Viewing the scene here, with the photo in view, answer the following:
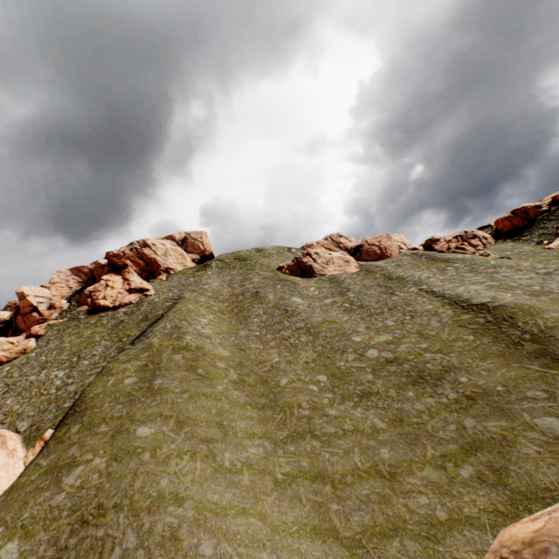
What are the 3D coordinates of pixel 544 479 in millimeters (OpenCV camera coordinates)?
(12530, 9433, 13211)

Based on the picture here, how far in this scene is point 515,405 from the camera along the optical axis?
17266 mm

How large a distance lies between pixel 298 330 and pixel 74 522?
81.5ft

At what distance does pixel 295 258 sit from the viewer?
6050cm

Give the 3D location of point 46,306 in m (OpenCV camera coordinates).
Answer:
(-49.14, 5.62, 59.00)

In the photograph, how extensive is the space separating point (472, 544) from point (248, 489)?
33.6 feet

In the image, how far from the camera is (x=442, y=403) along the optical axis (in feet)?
63.3

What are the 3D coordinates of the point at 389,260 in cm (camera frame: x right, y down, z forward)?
(2088, -358, 5325)

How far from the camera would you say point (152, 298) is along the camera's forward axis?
188 ft

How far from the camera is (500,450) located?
595 inches

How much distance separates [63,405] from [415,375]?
36.5 m

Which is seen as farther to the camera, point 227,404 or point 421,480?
point 227,404

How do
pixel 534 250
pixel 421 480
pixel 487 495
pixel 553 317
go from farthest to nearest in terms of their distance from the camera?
pixel 534 250
pixel 553 317
pixel 421 480
pixel 487 495

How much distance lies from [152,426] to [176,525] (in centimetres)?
798

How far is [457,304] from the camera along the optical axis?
99.6ft

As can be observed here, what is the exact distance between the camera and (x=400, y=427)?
60.8 feet

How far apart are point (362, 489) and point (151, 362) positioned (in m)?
21.1

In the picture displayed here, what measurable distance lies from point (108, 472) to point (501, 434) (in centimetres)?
2235

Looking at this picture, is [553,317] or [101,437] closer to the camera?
[101,437]

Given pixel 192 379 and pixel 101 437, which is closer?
pixel 101 437

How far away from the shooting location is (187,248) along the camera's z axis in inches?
3002

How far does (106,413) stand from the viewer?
821 inches

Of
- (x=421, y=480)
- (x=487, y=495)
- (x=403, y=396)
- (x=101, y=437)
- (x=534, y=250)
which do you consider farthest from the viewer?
(x=534, y=250)
